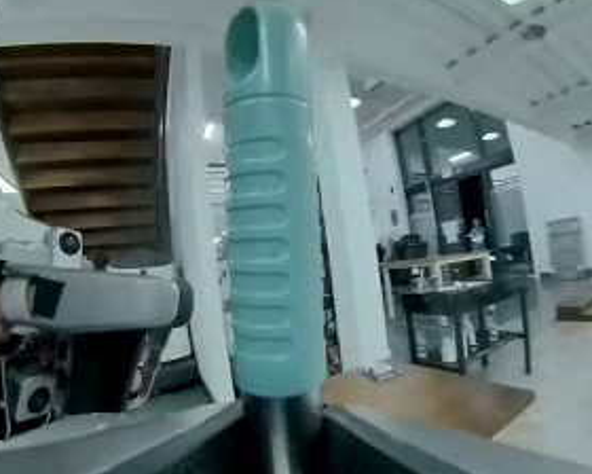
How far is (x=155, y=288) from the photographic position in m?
0.142

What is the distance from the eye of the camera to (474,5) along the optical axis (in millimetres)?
1960

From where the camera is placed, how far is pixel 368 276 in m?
1.962

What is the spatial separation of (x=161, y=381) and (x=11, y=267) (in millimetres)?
2381

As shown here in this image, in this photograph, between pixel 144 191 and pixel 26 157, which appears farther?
pixel 144 191

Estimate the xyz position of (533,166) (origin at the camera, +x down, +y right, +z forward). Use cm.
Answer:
(-138.1, 457.5, 527.4)

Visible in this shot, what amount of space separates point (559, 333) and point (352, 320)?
2.920 metres

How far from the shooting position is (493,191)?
20.208 ft

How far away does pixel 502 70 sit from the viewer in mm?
2874

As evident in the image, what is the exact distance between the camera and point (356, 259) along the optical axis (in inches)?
76.30

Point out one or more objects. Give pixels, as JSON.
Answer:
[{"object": "teal ribbed handle", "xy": [271, 195]}]

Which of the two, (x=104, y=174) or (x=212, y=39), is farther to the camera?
(x=104, y=174)

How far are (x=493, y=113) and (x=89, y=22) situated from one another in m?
4.021

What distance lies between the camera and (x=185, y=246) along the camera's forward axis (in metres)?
2.324

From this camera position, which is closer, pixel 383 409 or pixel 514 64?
pixel 383 409

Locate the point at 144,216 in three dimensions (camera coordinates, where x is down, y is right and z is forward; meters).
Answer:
(-0.213, -1.557, 3.094)

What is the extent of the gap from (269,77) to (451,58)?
3.469 metres

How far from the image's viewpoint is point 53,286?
0.137m
